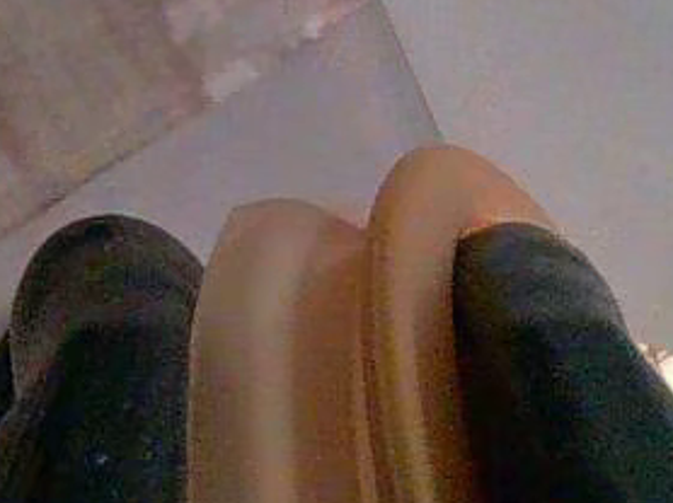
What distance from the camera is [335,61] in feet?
2.212

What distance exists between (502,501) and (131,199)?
599mm

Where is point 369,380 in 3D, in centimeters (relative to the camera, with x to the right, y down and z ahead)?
(0.2, 1.0, 7.5)

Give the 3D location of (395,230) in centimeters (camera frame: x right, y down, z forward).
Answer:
(0.5, -0.2, 8.7)

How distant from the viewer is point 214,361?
0.078 metres

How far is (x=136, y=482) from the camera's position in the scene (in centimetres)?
6.0

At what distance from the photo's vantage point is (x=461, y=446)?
2.78 inches

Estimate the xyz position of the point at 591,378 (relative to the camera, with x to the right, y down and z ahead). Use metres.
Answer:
(0.017, 0.008, 0.066)

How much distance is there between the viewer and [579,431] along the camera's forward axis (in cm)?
6.3

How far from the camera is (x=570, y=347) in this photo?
0.069 metres

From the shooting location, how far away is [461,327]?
78 mm

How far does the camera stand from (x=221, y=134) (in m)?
0.657

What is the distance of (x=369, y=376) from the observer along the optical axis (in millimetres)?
75

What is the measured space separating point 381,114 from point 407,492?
0.634 meters
